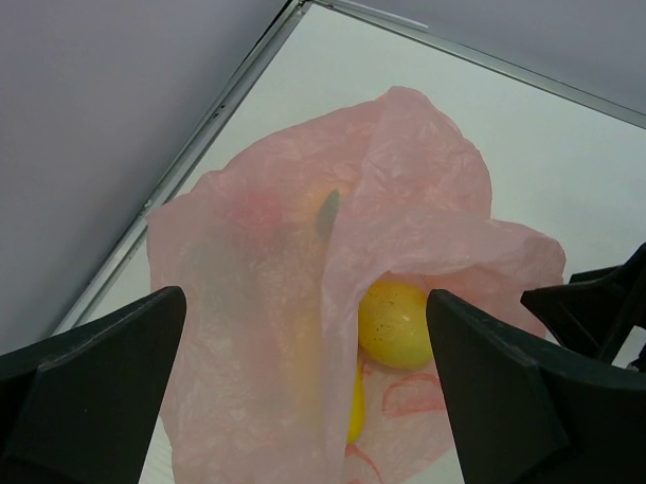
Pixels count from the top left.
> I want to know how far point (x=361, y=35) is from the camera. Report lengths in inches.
about 22.2 inches
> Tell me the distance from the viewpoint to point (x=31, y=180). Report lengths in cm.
about 36.9 centimeters
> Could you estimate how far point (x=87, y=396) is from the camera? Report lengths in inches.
about 3.5 inches
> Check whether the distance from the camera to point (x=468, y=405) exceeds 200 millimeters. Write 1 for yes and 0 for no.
0
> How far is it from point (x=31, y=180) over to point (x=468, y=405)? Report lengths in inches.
about 16.1 inches
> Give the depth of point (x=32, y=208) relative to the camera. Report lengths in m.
about 0.379 meters
